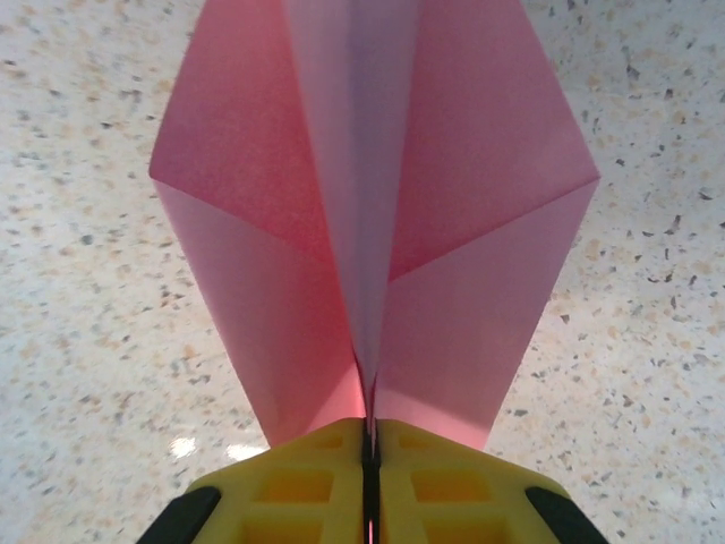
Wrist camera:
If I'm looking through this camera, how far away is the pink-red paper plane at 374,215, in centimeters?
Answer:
9.1 cm from the camera.
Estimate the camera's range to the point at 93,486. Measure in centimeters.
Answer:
14.7 cm.
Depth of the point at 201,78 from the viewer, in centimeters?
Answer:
The point at 201,78 sits about 9.2 cm away.
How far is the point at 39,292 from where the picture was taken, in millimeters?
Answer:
That's 134 mm.
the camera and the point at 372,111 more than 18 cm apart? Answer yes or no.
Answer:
No.
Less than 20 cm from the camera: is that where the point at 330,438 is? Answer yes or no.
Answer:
Yes.
